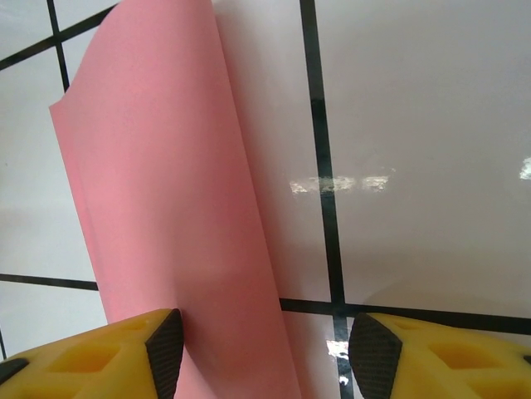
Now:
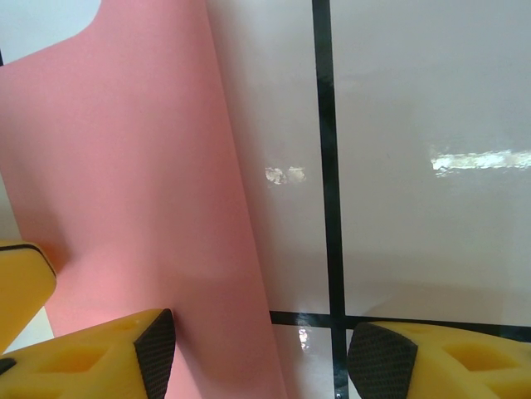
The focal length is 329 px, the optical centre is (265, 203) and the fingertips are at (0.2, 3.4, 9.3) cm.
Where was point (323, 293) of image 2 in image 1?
[325, 283]
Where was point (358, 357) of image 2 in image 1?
[356, 344]
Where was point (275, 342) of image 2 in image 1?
[285, 329]
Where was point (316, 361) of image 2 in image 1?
[321, 346]
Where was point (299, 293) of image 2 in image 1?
[304, 283]
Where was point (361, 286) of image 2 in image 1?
[358, 277]
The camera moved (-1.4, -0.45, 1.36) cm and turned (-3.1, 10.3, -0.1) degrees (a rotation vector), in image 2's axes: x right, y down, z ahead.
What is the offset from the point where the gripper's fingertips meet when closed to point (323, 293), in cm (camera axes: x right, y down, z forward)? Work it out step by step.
In image 1: (325, 283)
Lens distortion: small
With the camera's turn undone = (325, 283) rotated by (3.1, -10.3, 0.1) degrees = (265, 263)
Shift in x = 265 - 323 = -58 px
Pixels from centre = 265 - 265 = 0 px
Depth = (focal length × move right - pixels from centre × move ahead) / shift = (329 × (-1.4) - 0 × 1.36) / (-58) = (-460.6 - 0) / (-58) = -460.6 / (-58) = 7.9 cm
Right of the camera = (x - centre x) × depth / focal length = (323 - 265) × 7.9 / 329 = 1.4 cm
Down from the camera = (y - centre y) × depth / focal length = (293 - 203) × 7.9 / 329 = 2.2 cm
Offset = (right, down, depth) - fingertips = (1.4, 2.2, 7.9) - (0.2, 3.4, 9.3) = (1.2, -1.2, -1.4) cm
Is that point where the fingertips would close? maybe
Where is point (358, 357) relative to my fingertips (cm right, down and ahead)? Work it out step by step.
In image 1: (356, 344)
Lens distortion: small
With the camera's turn undone = (356, 344) rotated by (3.1, -10.3, 0.1) degrees = (293, 319)
Shift in x = 293 - 358 = -65 px
Pixels from centre = 293 - 265 = 28 px
Depth = (focal length × move right - pixels from centre × move ahead) / shift = (329 × (-1.4) - 28 × 1.36) / (-65) = (-460.6 - 38.08) / (-65) = -498.68 / (-65) = 7.7 cm
Right of the camera = (x - centre x) × depth / focal length = (358 - 265) × 7.7 / 329 = 2.2 cm
Down from the camera = (y - centre y) × depth / focal length = (357 - 203) × 7.7 / 329 = 3.6 cm
Offset = (right, down, depth) - fingertips = (2.2, 3.6, 7.7) - (0.2, 3.4, 9.3) = (2.0, 0.2, -1.6) cm
Is that point where the fingertips would close? maybe
